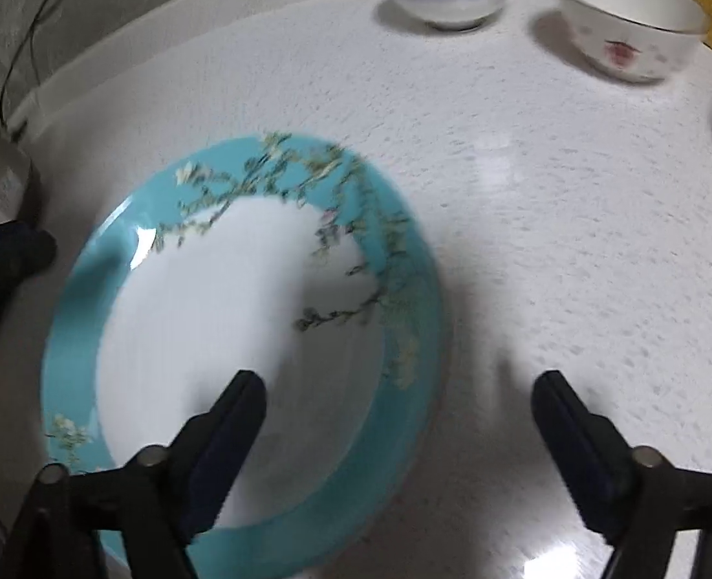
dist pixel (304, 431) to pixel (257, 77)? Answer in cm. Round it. 27
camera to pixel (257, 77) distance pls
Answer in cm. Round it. 29
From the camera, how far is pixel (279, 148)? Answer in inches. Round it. 8
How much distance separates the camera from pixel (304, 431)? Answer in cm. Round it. 16
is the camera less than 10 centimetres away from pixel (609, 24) Nope.
